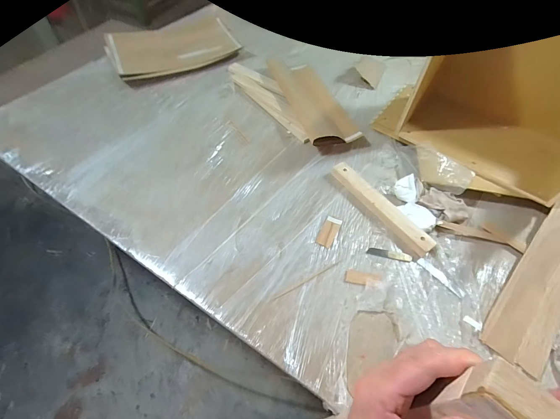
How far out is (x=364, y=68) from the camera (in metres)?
1.046

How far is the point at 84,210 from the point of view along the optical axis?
658mm

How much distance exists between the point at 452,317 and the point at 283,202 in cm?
41.4

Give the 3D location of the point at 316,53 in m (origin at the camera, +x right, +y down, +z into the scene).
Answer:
(0.146, -0.622, 1.189)

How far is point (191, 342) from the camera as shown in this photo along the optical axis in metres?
1.261

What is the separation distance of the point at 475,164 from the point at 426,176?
0.130 meters

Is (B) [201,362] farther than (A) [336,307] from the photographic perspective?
Yes

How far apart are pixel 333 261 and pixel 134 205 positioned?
1.500 ft

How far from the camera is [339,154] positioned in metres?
0.816

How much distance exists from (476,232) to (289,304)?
0.462 meters

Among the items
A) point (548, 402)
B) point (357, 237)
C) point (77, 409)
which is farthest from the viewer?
point (77, 409)

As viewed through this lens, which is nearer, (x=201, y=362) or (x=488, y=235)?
(x=488, y=235)

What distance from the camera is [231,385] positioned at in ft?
3.910

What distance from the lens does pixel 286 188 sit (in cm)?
73.9

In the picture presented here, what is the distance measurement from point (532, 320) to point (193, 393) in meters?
1.148

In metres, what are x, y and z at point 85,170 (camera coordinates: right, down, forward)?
(-0.479, -0.096, 0.736)

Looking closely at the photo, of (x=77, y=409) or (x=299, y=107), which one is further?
(x=77, y=409)

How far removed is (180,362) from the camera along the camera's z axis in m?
1.227

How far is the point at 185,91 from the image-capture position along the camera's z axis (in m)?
0.930

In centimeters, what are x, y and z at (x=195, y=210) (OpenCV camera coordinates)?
(-19.1, 0.1, 67.8)

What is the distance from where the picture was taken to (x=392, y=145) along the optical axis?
834 millimetres

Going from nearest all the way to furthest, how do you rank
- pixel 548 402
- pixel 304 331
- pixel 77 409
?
1. pixel 548 402
2. pixel 304 331
3. pixel 77 409

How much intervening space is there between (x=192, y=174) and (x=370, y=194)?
0.433 metres
